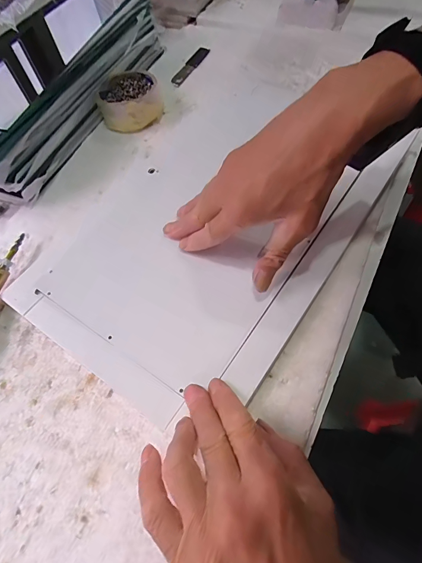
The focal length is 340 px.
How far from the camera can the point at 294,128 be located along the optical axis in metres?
0.244

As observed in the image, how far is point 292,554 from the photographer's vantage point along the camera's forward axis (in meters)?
0.173

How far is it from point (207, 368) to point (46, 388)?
0.470ft

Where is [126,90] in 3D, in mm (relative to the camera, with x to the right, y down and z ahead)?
(-120, -270, 486)

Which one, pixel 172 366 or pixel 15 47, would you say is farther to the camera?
pixel 15 47

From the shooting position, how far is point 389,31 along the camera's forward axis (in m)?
0.233

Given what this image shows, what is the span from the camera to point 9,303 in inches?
13.09

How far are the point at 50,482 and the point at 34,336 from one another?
13.0 cm

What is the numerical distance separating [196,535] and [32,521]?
14.4 cm

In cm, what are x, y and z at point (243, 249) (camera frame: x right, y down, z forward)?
(3.1, -3.1, 32.8)

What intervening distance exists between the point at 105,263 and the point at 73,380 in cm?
11.5

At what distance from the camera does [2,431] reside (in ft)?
0.932

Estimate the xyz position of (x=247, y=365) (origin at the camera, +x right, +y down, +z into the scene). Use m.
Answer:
(0.030, 0.069, 0.281)

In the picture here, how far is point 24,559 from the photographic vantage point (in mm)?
236

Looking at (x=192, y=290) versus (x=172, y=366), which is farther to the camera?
(x=192, y=290)

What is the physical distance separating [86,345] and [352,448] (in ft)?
1.397

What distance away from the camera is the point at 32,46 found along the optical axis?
126.6cm

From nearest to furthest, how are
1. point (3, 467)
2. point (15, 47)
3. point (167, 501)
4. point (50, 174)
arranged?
point (167, 501) < point (3, 467) < point (50, 174) < point (15, 47)

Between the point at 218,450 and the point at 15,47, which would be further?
the point at 15,47

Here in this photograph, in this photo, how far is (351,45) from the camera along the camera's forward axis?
1.769 feet

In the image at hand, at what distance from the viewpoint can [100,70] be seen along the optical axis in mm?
472

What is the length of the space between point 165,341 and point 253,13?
629 mm

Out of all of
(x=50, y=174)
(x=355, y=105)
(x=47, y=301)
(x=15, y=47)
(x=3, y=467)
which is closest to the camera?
(x=355, y=105)
